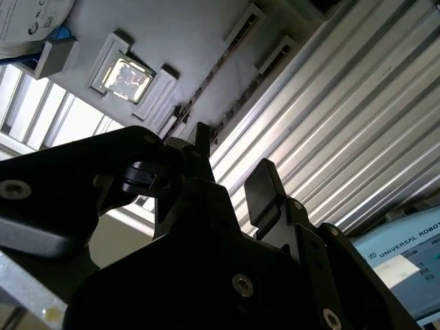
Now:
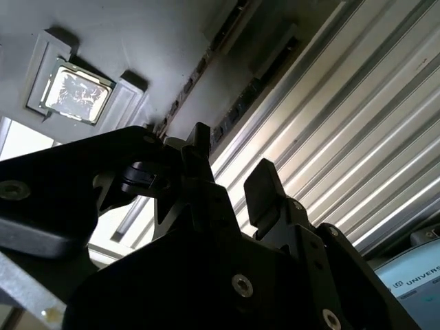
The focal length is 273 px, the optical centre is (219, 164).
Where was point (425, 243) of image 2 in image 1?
[395, 220]
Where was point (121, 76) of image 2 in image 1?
[161, 67]
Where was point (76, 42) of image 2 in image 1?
[131, 42]
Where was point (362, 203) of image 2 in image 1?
[345, 184]
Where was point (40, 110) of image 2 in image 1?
[100, 89]
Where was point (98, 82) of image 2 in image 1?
[144, 71]
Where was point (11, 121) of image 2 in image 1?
[75, 97]
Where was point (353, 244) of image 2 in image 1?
[338, 221]
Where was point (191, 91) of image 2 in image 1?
[211, 80]
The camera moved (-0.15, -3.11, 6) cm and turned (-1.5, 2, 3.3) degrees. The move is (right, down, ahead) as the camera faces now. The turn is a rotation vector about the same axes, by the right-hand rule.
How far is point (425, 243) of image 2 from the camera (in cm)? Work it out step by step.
Same point in image 1: (395, 220)
Lens distortion: small
Without the rotation = (395, 220) rotated by (1.5, -2, -3.3) degrees = (384, 202)
Shift in x = 384 − 425 = -41 px
Pixels from centre = 384 − 219 = 165 px
Depth = (focal length × move right − pixels from centre × move ahead) / shift = (273 × (-0.15) − 165 × 6) / (-41) = (-40.95 − 990) / (-41) = -1030.95 / (-41) = 25.1 cm
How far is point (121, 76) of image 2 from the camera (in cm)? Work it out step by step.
Same point in image 1: (161, 67)
Lens distortion: small
Without the rotation = (161, 67) rotated by (1.5, -2, -3.3) degrees = (145, 62)
Shift in x = 145 − 121 = 24 px
Pixels from centre = 145 − 219 = -74 px
Depth = (focal length × move right − pixels from centre × move ahead) / shift = (273 × (-0.15) − (-74) × 6) / 24 = (-40.95 − (-444)) / 24 = 403.05 / 24 = 16.8 cm
